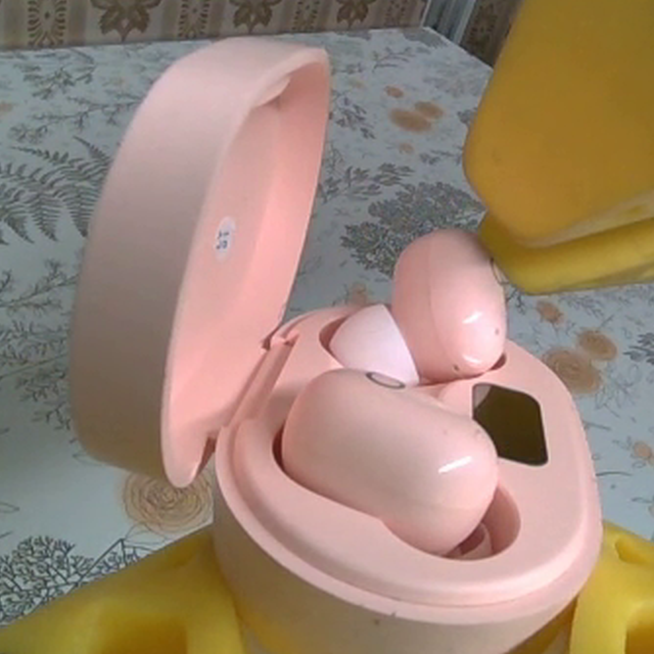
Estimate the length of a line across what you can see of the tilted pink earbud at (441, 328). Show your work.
True size ≈ 1.6 cm
Endpoints: (393, 287), (488, 368)
Size in the image = √((488 − 393)² + (368 − 287)²) = 125 px
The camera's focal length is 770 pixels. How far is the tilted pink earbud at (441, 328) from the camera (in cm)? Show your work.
Distance = focal length × true size ÷ size in the image = 770 × 1.6 ÷ 125 = 9.9 cm
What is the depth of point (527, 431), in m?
0.09
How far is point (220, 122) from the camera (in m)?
0.07
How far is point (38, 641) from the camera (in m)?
0.07
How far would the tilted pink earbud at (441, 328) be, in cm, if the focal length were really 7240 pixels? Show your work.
Distance = focal length × true size ÷ size in the image = 7240 × 1.6 ÷ 125 = 92.7 cm
